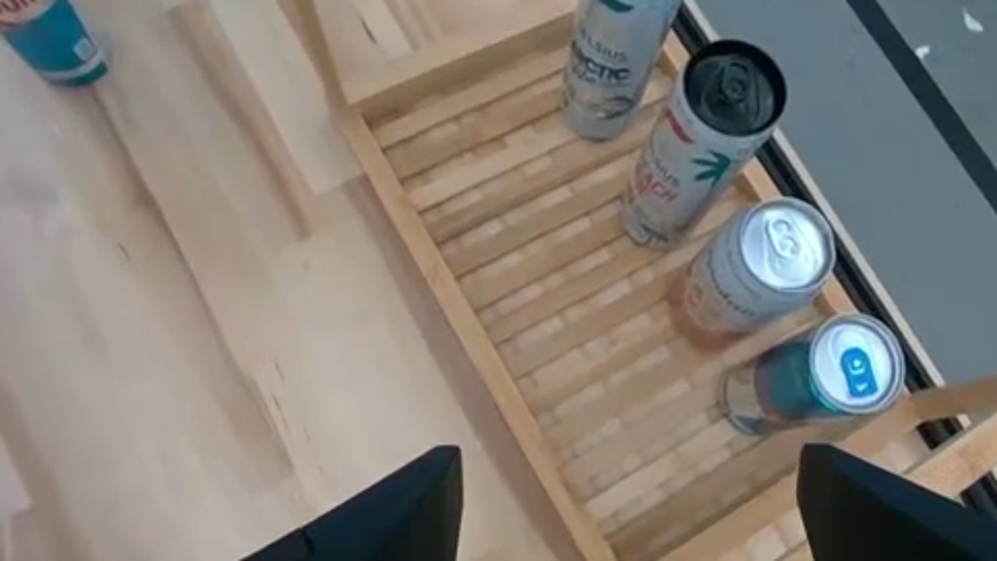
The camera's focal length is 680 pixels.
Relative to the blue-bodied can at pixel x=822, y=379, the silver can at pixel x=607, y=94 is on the left in the image.
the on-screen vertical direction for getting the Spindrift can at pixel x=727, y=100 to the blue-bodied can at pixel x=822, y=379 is down
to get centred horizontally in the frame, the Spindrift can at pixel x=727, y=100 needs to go left.
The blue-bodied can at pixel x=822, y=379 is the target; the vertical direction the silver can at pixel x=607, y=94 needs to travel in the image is down.
